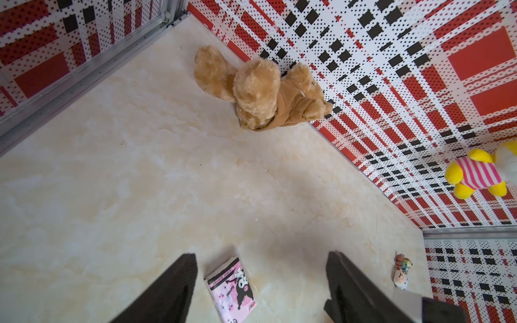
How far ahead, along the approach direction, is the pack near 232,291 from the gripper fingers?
Close to 9.1 centimetres.
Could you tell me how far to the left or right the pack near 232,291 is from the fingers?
Best guess: 4.1 centimetres left.
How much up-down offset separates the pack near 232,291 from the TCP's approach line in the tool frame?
Looks like 19.0 centimetres down.
